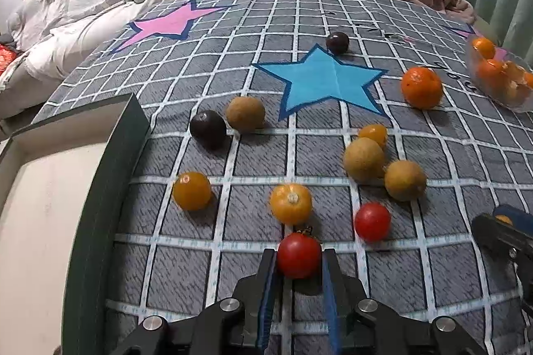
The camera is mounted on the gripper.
1. How far away does the red tomato at (x=299, y=255) sit from the point where this was shot? Round it. Say it as you would aloud.
Four inches
2. The dark-rimmed tray at (x=103, y=190) — depth? Round it. Say it as you would aloud.
Five inches
